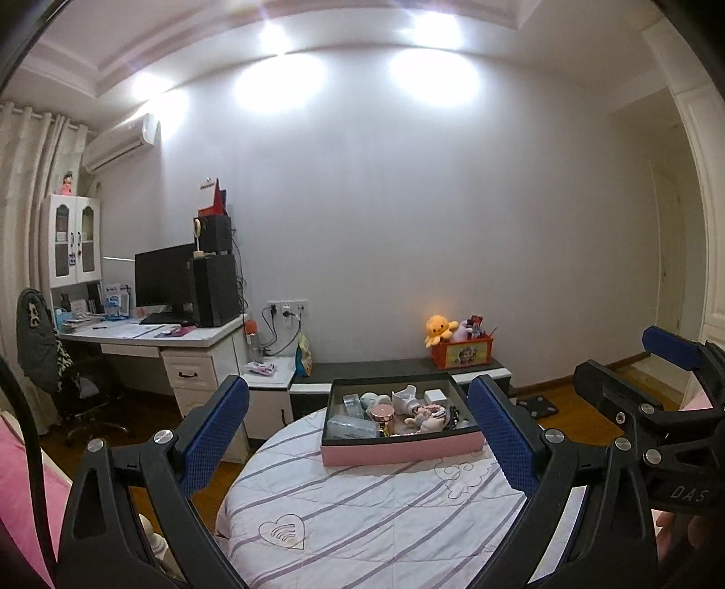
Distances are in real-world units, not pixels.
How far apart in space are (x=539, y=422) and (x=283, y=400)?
150.6 centimetres

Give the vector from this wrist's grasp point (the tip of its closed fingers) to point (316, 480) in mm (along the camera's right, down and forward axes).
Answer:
(-61, 245, 230)

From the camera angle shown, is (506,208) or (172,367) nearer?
(172,367)

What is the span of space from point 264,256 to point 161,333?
72.9cm

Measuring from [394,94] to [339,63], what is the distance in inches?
17.93

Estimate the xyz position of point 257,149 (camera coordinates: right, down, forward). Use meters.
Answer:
(-0.600, -0.911, 1.455)

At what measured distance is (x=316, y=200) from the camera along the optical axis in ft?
4.923

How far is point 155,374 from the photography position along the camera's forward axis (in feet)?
5.619

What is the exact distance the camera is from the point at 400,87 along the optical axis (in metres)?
1.398

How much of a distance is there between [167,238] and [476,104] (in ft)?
7.405

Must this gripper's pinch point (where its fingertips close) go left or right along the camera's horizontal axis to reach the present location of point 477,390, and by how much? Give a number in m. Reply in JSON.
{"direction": "right", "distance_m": 0.049}

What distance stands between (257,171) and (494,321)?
5.638 feet

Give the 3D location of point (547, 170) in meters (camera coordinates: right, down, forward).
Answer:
(1.334, -0.897, 1.459)

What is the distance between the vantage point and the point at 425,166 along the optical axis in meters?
1.473

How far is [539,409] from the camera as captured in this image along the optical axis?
1.426 metres

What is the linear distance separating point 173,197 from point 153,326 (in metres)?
0.862

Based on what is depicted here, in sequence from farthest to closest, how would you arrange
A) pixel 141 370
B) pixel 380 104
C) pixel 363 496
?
pixel 141 370
pixel 380 104
pixel 363 496

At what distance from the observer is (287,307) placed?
5.169 ft

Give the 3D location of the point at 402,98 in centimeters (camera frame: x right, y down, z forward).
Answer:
(29.0, -125.6, 141.0)

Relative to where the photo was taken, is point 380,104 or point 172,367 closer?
point 172,367

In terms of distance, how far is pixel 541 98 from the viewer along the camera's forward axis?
137.2 cm

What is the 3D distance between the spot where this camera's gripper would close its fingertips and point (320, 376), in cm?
138.0

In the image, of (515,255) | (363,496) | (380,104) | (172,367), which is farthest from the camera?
(515,255)

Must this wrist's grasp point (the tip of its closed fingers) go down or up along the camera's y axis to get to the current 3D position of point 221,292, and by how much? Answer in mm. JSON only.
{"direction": "up", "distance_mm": 69}

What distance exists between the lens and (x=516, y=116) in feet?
4.620

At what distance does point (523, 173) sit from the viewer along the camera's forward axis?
146.9 centimetres

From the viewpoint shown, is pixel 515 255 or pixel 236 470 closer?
pixel 236 470
